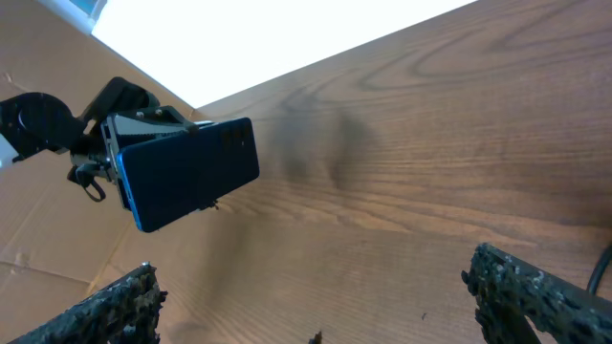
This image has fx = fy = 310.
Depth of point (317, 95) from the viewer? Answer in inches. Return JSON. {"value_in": 23.1}
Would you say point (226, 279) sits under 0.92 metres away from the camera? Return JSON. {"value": true}
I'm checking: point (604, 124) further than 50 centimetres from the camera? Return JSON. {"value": false}
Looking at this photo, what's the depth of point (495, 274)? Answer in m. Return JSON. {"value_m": 0.082}
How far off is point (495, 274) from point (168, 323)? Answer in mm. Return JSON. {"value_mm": 577}
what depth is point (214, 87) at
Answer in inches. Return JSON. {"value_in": 35.0}
